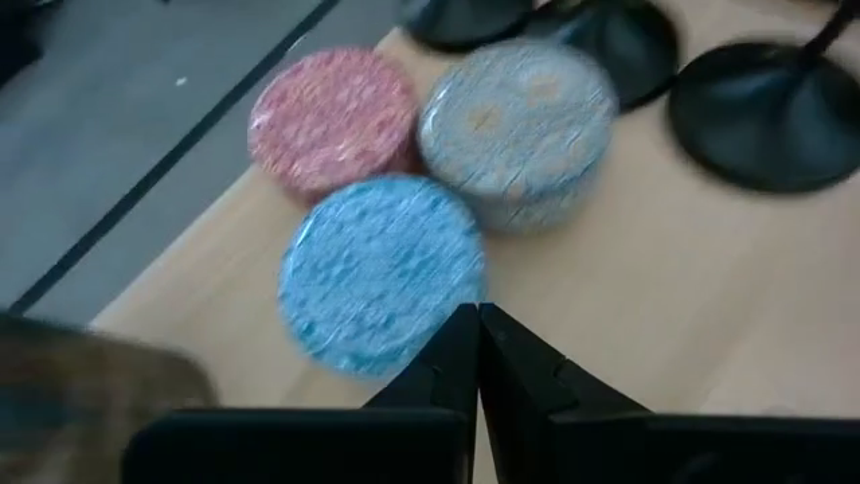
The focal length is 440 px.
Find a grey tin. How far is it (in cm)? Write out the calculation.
Location: (518, 113)
Endpoints: (440, 78), (591, 174)
Size in the image = √((591 - 440)² + (174 - 78)²) = 179 px
Actual size ≈ 6.0 cm
Depth = focal length × actual size / size in the image = 440 × 6.0 / 179 = 14.7 cm
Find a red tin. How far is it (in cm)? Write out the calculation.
Location: (333, 120)
Endpoints: (248, 148), (415, 95)
Size in the image = √((415 - 248)² + (148 - 95)²) = 175 px
Actual size ≈ 6.1 cm
Depth = focal length × actual size / size in the image = 440 × 6.1 / 175 = 15.3 cm
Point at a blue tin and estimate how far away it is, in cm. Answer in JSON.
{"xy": [380, 273], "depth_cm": 12.2}
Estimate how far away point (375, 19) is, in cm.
170.6
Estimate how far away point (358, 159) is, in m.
0.14
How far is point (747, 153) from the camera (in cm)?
15.0
